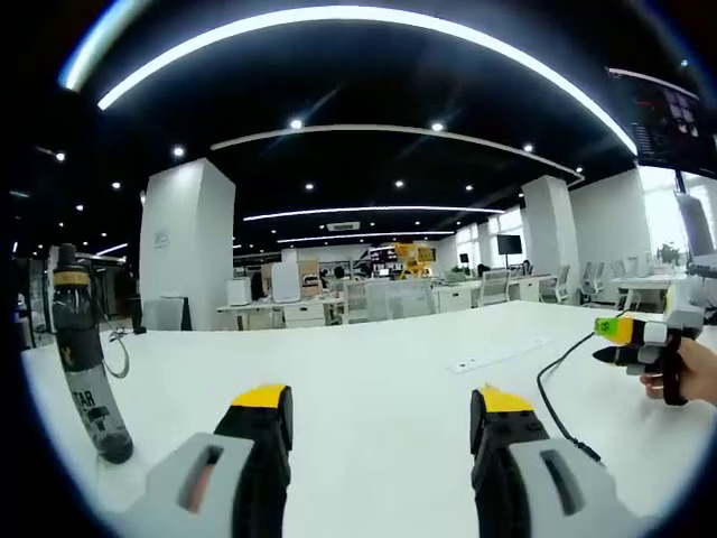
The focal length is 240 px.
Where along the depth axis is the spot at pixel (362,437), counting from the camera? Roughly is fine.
Around 10in.

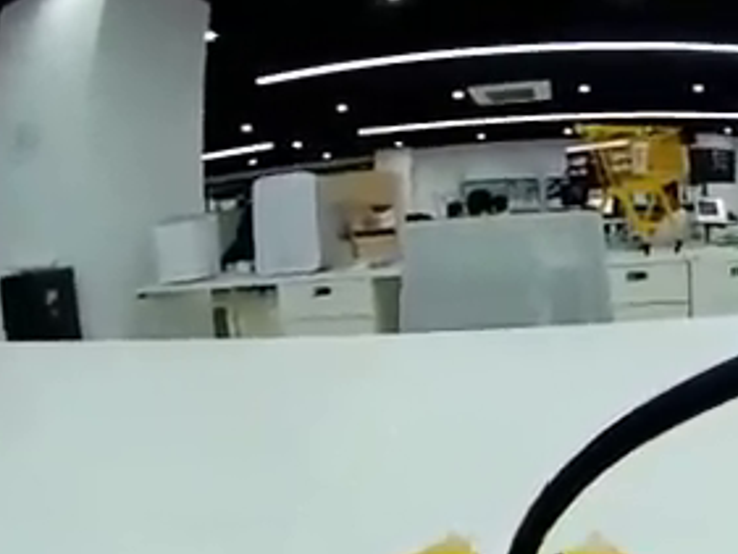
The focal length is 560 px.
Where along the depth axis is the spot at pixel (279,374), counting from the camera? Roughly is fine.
Around 25in.

